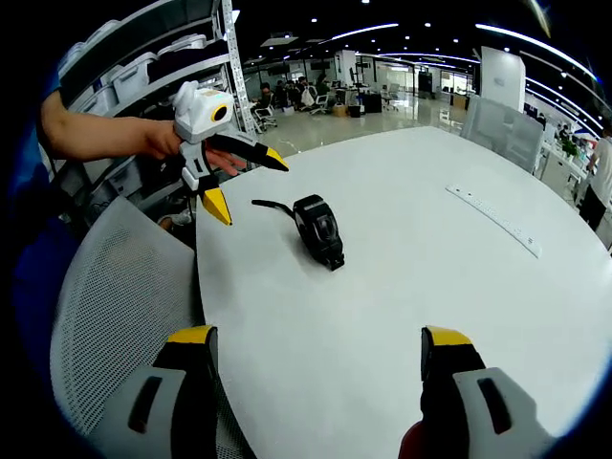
The depth of the spot at pixel x=410, y=276 is 271 mm.
The depth of the tape measure at x=319, y=229 is 277 mm.
The depth of the spot at pixel x=216, y=317 is 258 mm.
